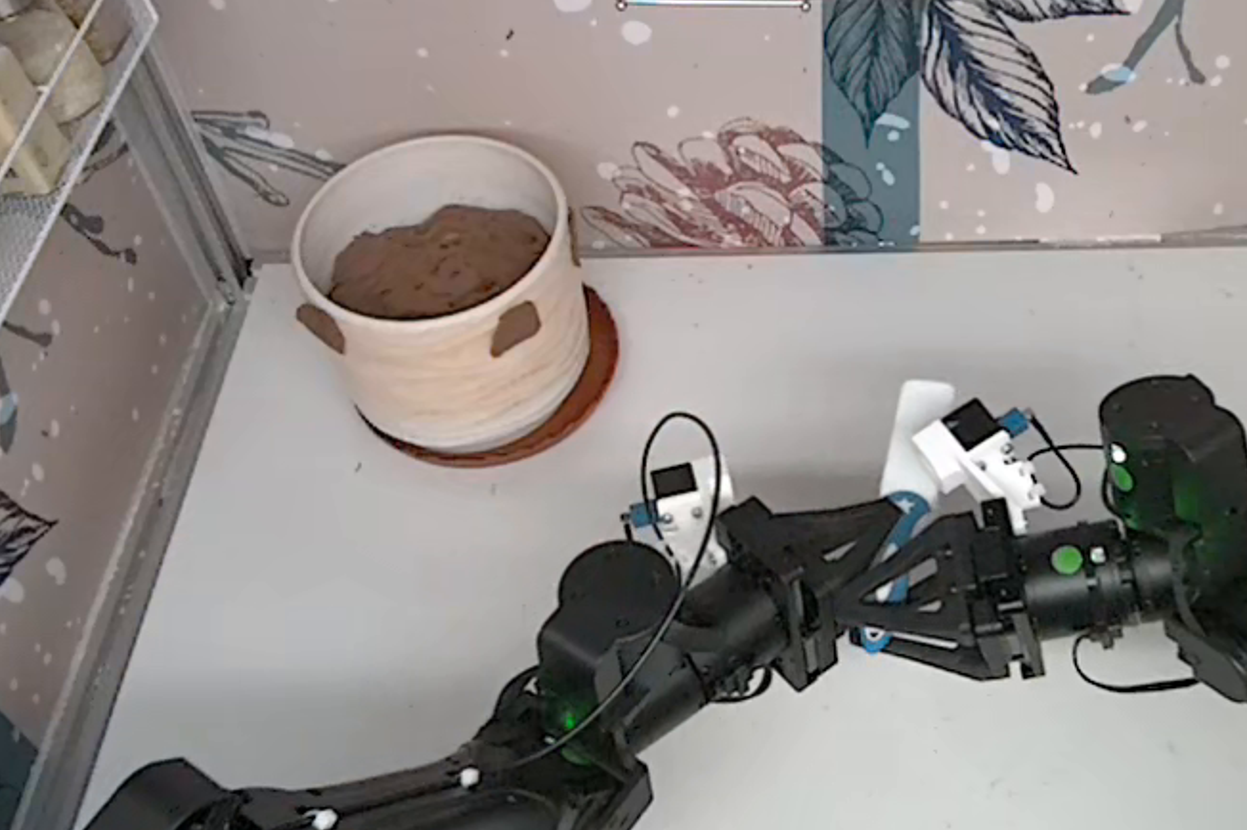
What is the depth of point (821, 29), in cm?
113.8
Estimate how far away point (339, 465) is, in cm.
110.0
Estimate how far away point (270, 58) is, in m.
1.126
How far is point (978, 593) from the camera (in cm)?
70.6
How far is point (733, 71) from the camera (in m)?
1.172
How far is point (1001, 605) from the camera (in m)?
0.685
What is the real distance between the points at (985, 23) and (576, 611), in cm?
67.9
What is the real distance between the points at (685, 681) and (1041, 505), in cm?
21.5
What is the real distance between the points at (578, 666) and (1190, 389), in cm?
32.4
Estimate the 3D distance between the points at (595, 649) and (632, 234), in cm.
68.3
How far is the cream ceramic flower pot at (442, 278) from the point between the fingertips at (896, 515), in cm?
45.1
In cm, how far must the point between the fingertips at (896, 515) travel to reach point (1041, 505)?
9.0
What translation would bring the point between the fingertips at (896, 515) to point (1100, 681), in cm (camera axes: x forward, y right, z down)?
-9.0, 10.1, 7.6
